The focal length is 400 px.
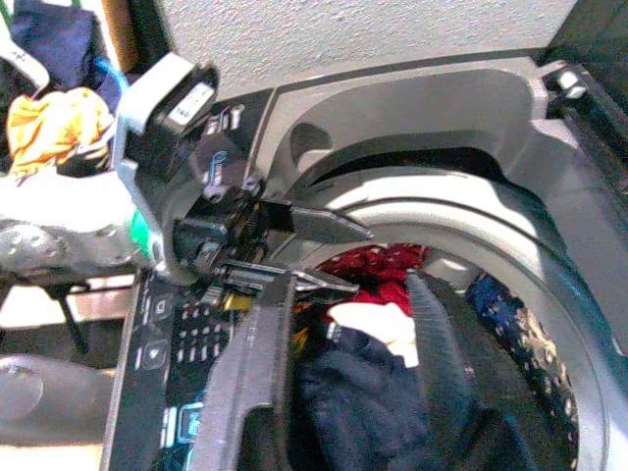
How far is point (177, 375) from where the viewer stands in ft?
0.83

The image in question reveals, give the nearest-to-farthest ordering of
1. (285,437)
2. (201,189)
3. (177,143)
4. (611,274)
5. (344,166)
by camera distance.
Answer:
(285,437) → (177,143) → (201,189) → (611,274) → (344,166)

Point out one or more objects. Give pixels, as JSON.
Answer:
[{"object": "dark navy garment", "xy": [363, 393]}]

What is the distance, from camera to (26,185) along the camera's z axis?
22.0 cm

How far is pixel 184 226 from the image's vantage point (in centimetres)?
20.1

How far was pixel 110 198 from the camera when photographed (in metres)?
0.21

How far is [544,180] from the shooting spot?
0.38 metres

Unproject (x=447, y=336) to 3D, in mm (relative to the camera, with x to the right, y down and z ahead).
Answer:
(27, 21, 81)

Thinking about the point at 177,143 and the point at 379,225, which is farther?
the point at 379,225

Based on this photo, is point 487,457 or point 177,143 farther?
point 177,143

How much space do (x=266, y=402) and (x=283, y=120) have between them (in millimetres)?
339

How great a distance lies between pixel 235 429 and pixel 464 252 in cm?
46.4

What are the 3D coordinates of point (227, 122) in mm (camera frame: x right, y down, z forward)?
(-88, -109, 399)

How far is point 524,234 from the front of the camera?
16.82 inches

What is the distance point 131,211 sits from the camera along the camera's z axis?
0.701 feet

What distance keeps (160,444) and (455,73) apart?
382 millimetres

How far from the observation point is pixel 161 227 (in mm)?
194
